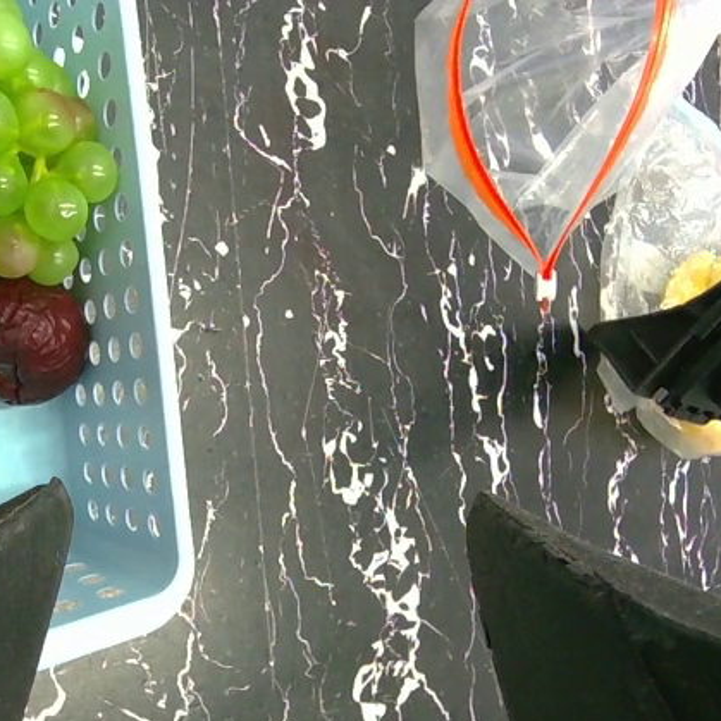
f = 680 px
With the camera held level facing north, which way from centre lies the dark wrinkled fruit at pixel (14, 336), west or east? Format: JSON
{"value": "west"}

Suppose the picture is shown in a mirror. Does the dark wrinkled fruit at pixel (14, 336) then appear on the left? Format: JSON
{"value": "no"}

